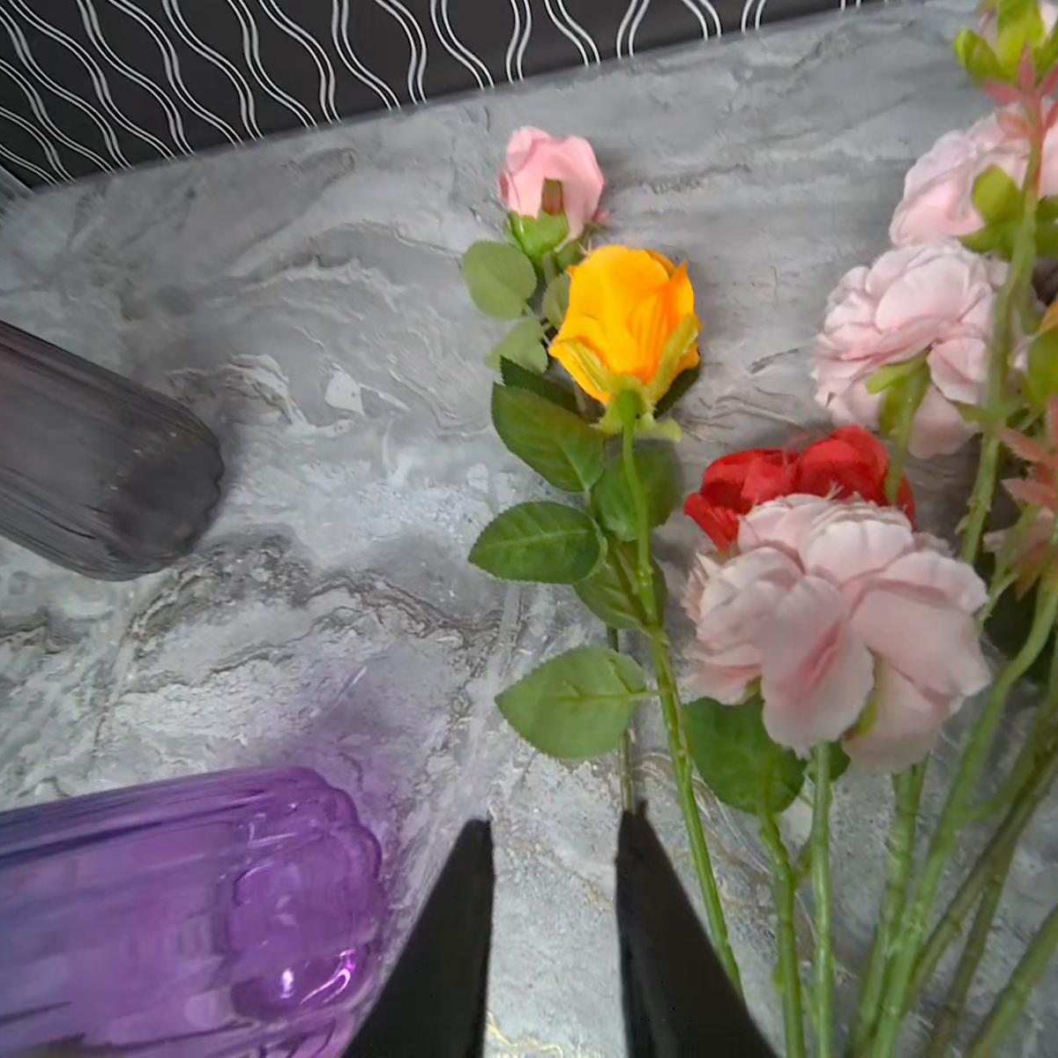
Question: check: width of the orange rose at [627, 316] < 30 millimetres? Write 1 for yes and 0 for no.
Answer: 0

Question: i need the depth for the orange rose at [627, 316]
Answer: 249 millimetres

